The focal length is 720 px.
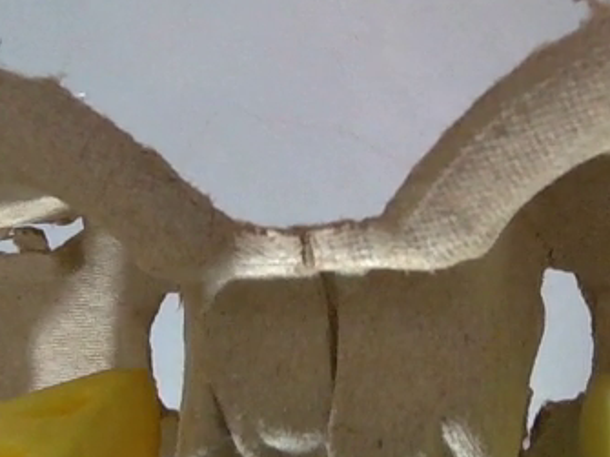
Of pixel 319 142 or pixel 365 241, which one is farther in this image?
pixel 319 142

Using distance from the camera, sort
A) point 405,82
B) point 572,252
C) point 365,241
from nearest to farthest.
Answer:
point 365,241 < point 572,252 < point 405,82

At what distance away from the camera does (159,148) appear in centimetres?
33.4

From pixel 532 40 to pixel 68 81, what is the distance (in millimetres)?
217

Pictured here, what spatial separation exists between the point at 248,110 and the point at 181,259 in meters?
0.270

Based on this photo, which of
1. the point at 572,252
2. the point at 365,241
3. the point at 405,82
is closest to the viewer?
the point at 365,241

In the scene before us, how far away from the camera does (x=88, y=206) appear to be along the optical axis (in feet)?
0.214

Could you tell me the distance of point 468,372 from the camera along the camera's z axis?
7.0 cm

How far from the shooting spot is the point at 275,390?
7.2 cm

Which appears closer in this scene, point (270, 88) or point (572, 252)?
point (572, 252)

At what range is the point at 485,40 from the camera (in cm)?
31.6

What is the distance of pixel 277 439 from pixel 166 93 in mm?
282

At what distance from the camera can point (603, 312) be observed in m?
0.099

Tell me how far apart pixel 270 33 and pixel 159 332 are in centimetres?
14.5

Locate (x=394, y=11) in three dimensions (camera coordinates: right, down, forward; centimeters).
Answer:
(4.1, -10.0, 32.1)

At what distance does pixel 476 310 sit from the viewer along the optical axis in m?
0.071

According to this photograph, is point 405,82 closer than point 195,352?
No

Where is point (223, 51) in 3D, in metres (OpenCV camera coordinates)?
(-0.038, -0.082, 0.331)

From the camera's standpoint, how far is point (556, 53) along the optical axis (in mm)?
54

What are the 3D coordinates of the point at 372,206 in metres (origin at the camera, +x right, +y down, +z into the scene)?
(0.031, -0.010, 0.321)

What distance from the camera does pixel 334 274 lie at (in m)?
0.071
